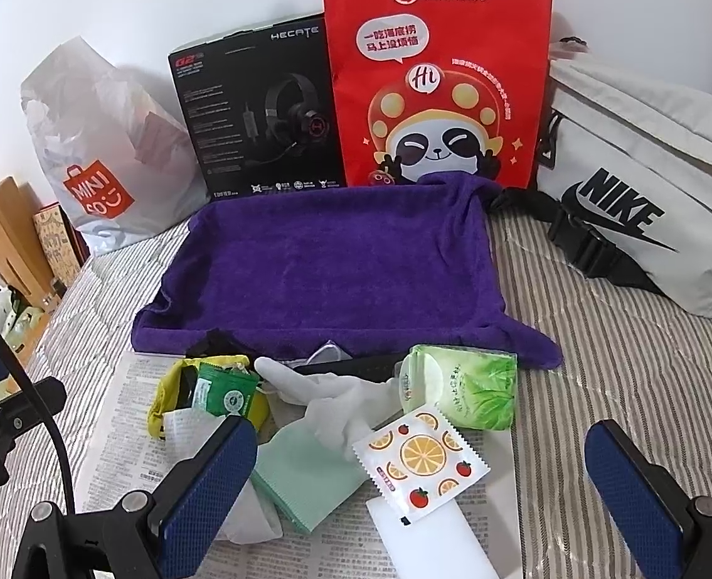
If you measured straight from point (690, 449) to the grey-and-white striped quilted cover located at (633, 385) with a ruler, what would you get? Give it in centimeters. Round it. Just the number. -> 8
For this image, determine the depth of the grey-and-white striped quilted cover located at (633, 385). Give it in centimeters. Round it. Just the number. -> 25
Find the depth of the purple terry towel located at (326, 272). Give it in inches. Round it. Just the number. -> 15
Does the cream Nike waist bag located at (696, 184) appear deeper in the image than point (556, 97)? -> Nope.
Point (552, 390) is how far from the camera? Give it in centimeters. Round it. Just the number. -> 26
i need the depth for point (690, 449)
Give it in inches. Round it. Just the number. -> 8
